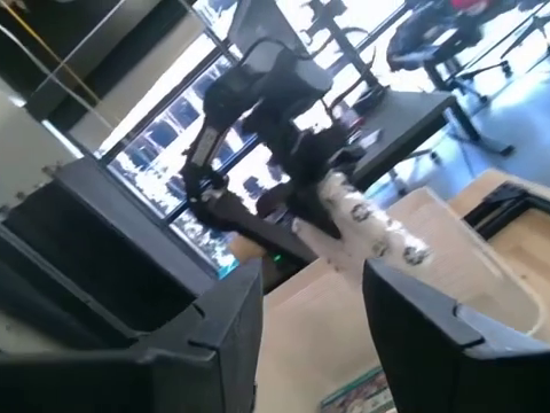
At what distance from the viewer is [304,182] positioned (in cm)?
48.7

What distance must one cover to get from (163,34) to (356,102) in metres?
2.68

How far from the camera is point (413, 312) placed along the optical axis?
0.240ft

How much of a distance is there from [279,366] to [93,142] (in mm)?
3480

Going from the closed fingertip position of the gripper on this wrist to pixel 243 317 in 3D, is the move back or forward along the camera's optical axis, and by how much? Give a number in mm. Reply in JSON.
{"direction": "back", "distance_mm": 34}

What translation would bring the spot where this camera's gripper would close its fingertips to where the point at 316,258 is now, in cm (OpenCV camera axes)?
(5.8, 6.9, 51.5)

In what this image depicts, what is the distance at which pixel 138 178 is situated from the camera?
3.64 meters

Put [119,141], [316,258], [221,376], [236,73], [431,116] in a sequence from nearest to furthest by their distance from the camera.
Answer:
1. [221,376]
2. [236,73]
3. [316,258]
4. [431,116]
5. [119,141]

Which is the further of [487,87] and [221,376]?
[487,87]

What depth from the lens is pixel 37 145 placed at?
323.1 centimetres

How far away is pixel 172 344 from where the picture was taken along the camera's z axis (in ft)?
0.20

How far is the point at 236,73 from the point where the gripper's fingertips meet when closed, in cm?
43.5

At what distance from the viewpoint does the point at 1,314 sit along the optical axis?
2.81 meters

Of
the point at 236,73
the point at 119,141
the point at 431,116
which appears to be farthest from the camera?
the point at 119,141

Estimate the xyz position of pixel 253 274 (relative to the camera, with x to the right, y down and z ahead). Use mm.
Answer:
(-5, 17, 91)

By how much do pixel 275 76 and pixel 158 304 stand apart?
9.157 feet

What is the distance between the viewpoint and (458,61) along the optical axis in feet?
10.52

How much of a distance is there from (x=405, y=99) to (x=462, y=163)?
163.4cm

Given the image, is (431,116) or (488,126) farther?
(488,126)

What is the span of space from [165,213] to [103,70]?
4.671ft

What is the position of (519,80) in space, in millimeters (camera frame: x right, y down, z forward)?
(1898, -973, 2807)

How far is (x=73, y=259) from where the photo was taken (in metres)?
2.72

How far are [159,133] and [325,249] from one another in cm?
339.2

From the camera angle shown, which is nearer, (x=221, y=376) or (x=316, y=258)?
(x=221, y=376)

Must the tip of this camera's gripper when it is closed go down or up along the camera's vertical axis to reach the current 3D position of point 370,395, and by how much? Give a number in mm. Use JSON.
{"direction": "down", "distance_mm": 254}

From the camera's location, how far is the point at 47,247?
2673mm

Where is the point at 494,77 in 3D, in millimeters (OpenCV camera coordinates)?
(1878, -1102, 3104)
